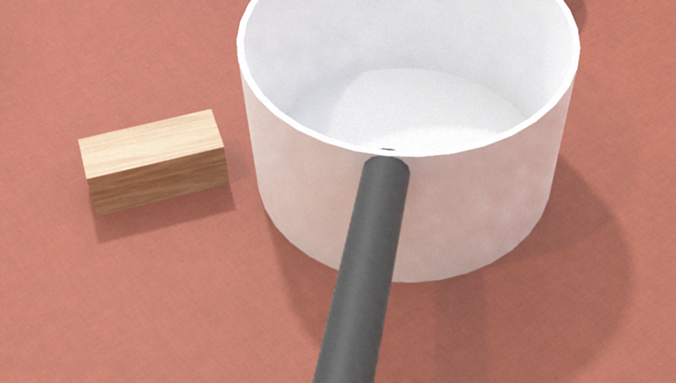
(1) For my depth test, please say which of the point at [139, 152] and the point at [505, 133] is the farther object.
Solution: point at [139, 152]
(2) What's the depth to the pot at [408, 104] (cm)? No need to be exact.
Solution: 64
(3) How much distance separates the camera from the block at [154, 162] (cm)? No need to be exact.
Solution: 58
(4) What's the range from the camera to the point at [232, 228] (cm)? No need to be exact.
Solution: 58
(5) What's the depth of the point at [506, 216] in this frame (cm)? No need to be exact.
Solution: 54
